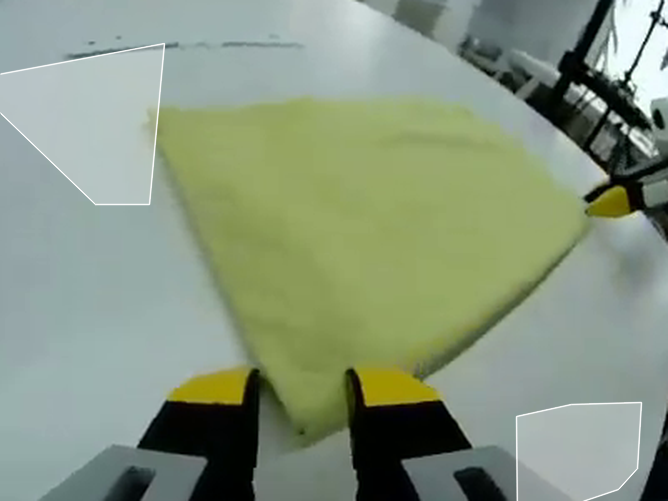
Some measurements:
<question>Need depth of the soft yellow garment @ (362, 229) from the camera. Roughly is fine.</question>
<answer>Close to 0.20 meters.</answer>
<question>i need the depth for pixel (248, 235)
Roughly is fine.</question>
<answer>About 0.17 meters from the camera.</answer>
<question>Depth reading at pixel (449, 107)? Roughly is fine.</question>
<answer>It's roughly 0.39 meters from the lens.</answer>
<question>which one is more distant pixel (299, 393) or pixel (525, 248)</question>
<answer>Pixel (525, 248) is more distant.</answer>
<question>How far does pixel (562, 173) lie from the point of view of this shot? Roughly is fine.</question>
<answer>Close to 0.39 meters.</answer>
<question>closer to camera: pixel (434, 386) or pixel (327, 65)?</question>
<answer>That would be pixel (434, 386).</answer>
